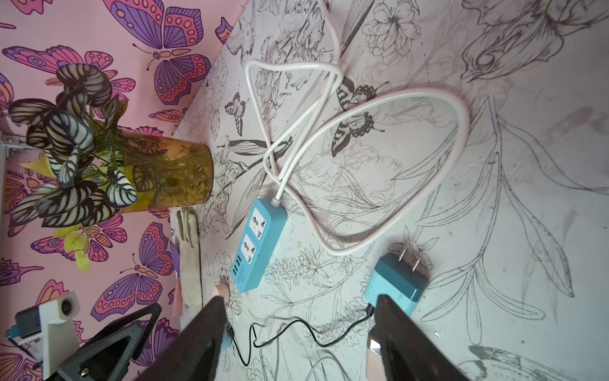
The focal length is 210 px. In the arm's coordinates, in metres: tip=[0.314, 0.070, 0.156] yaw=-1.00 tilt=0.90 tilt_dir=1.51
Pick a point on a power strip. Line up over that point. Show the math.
Power strip: pixel (267, 218)
Spot straight below the gripper: (415, 247)
Offset right in the picture ~ -0.184 m
Offset up in the picture ~ 0.011 m
Picture right, in the arm's axes = (cos(yaw), sin(yaw)) = (cos(-1.00), sin(-1.00)) = (0.540, -0.841)
Picture up, in the arm's axes = (-sin(yaw), cos(yaw)) = (0.841, 0.540)
Move = offset right * picture right + offset up * picture up = -0.184 * (0.540, -0.841) + 0.011 * (0.841, 0.540) = (-0.090, 0.161) m
Target = tip + move = (0.314, 0.070) + (-0.090, 0.161) = (0.224, 0.231) m
Distance to move = sqrt((-0.090)**2 + 0.161**2) = 0.184 m
Lined up before moving (within 0.02 m)? 0.184 >= 0.02, so no
